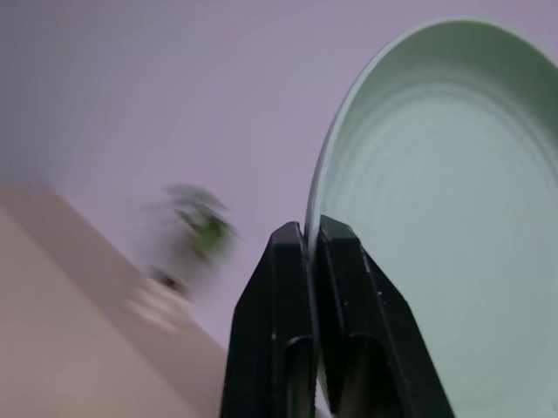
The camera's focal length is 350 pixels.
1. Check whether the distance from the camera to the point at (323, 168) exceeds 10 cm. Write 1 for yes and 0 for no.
0
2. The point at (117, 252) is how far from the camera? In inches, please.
32.7 in.
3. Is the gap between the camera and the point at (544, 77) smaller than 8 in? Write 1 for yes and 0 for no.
1
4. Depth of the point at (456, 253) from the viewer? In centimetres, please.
13.3 cm.
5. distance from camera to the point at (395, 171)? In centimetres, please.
12.7 cm.
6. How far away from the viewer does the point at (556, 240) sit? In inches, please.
6.1 in.
